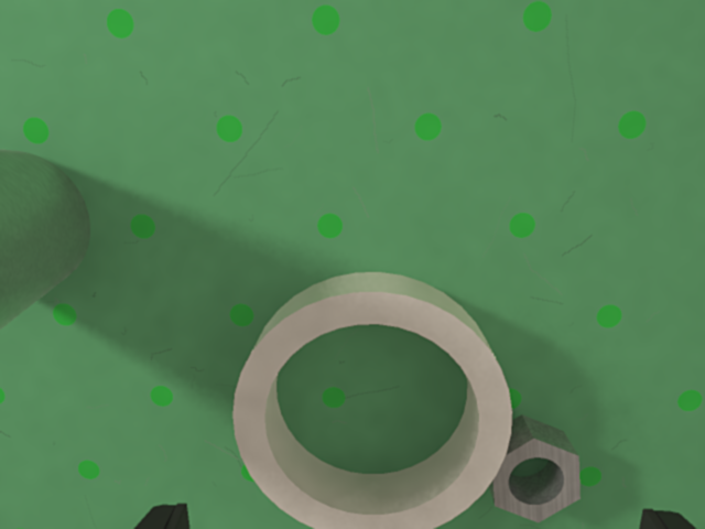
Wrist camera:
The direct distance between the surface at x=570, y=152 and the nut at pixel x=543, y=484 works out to 13 centimeters.
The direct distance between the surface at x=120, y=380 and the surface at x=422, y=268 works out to 13 centimeters.
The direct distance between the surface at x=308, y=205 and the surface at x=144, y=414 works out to 11 centimeters.
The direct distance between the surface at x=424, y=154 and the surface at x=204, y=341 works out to 11 centimeters.
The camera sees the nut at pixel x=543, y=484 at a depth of 21 centimeters.
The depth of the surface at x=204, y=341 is 21 centimeters.
